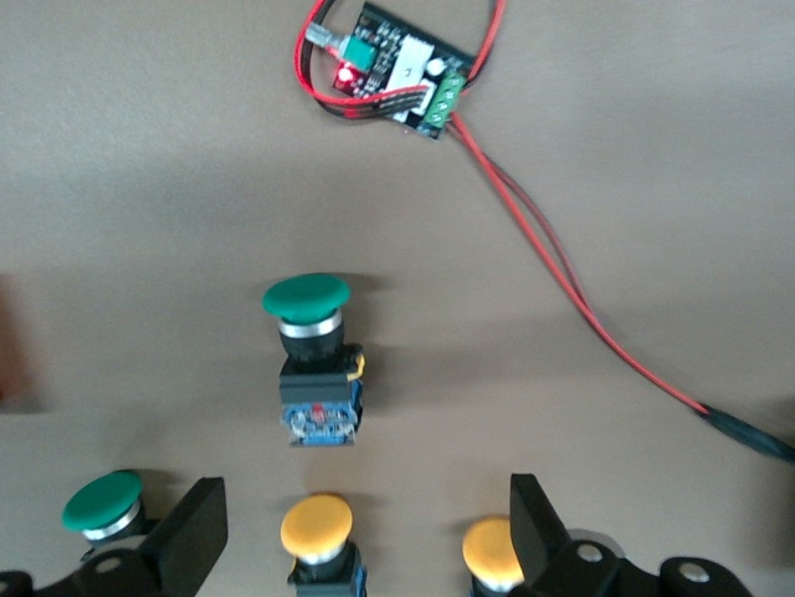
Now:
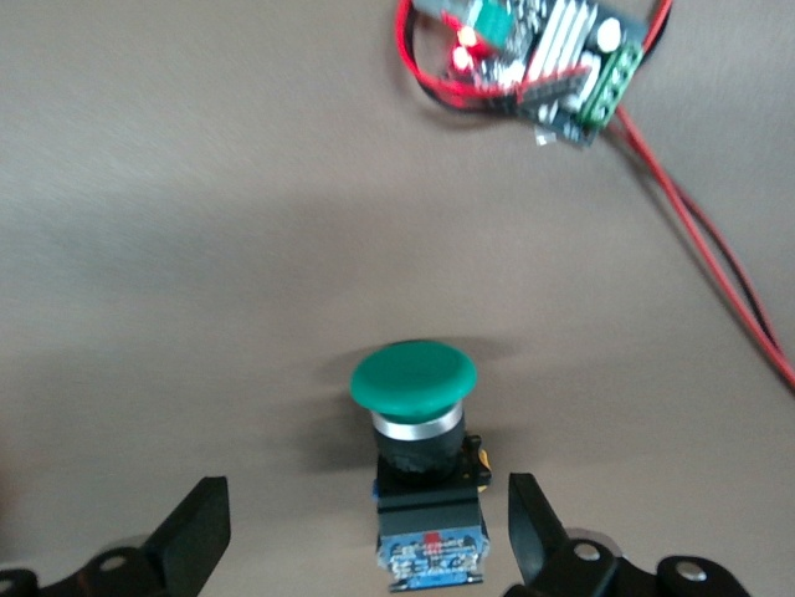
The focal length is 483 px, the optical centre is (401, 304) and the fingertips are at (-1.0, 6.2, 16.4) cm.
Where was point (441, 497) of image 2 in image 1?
[322, 380]
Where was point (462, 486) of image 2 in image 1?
[337, 373]
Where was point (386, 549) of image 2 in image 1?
[286, 414]
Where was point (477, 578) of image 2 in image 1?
[351, 443]
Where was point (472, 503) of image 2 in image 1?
[344, 385]
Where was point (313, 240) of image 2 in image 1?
[245, 198]
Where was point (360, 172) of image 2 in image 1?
[278, 151]
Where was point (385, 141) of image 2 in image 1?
[295, 131]
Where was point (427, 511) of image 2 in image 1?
[313, 389]
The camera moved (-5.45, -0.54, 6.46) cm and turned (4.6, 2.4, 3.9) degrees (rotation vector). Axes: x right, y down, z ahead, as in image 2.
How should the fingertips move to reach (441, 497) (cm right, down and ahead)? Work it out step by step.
In image 1: (322, 380)
Lens distortion: small
Without the rotation = (322, 380) rotated by (-4.6, -2.4, -3.9) degrees = (306, 427)
Disparity in x = 306 - 441 = -135 px
Pixels from centre = 306 - 401 = -95 px
Depth = (focal length × move right - pixels from centre × move ahead) / disparity = (483 × (-5.45) - (-95) × 6.46) / (-135) = (-2632.35 - (-613.7)) / (-135) = -2018.65 / (-135) = 15.0 cm
Right of the camera = (x - centre x) × depth / focal length = (441 - 401) × 15.0 / 483 = 1.2 cm
Down from the camera = (y - centre y) × depth / focal length = (497 - 304) × 15.0 / 483 = 6.0 cm
Offset = (right, down, depth) - fingertips = (1.2, 6.0, 15.0) - (-1.0, 6.2, 16.4) = (2.2, -0.2, -1.4) cm
Between the fingers? maybe
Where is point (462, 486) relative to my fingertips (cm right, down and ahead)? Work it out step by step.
In image 1: (337, 373)
Lens distortion: small
Without the rotation = (337, 373) rotated by (-4.6, -2.4, -3.9) degrees = (321, 419)
Disparity in x = 321 - 462 = -141 px
Pixels from centre = 321 - 401 = -80 px
Depth = (focal length × move right - pixels from centre × move ahead) / disparity = (483 × (-5.45) - (-80) × 6.46) / (-141) = (-2632.35 - (-516.8)) / (-141) = -2115.55 / (-141) = 15.0 cm
Right of the camera = (x - centre x) × depth / focal length = (462 - 401) × 15.0 / 483 = 1.9 cm
Down from the camera = (y - centre y) × depth / focal length = (486 - 304) × 15.0 / 483 = 5.7 cm
Offset = (right, down, depth) - fingertips = (1.9, 5.7, 15.0) - (-1.0, 6.2, 16.4) = (2.9, -0.5, -1.4) cm
Between the fingers? maybe
